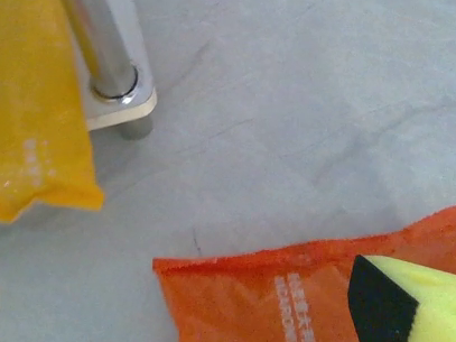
- If an object sitting exactly at the photo's centre swapped places with the yellow spaghetti pack at <15, 132>, which way would the yellow spaghetti pack at <15, 132> move, right or left?
- Right
- If someone said the camera shows the yellow spaghetti pack at <15, 132> on the gripper's right, would you disagree or agree?
- Disagree
